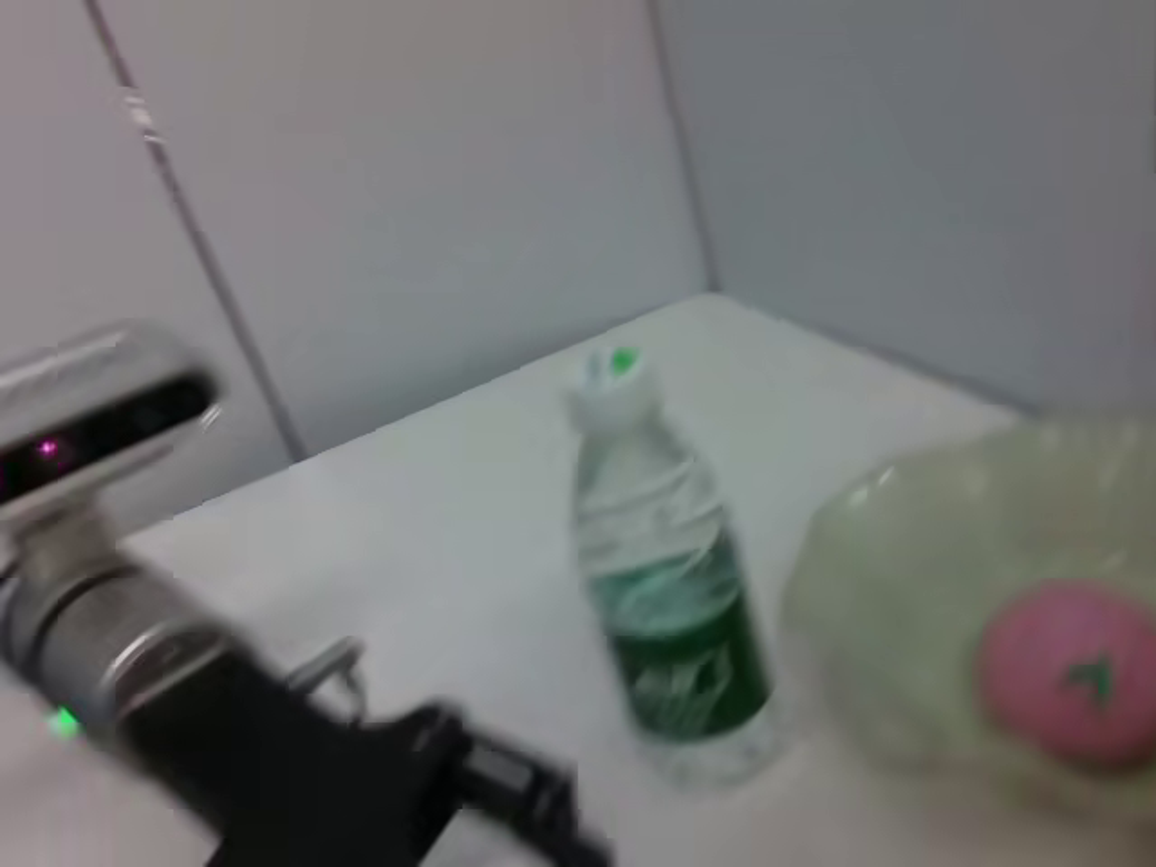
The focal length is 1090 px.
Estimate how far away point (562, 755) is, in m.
0.463
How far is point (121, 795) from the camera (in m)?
0.516
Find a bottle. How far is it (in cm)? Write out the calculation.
Position in the image: (669, 578)
Edges: (583, 587), (736, 549)
Span in pixels = sqrt((736 - 583)^2 + (587 - 549)^2) = 158 px
Real span ≈ 5.7 cm
Distance = focal length * real span / span in pixels = 1090 * 5.7 / 158 = 39.3 cm
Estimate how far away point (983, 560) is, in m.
0.484
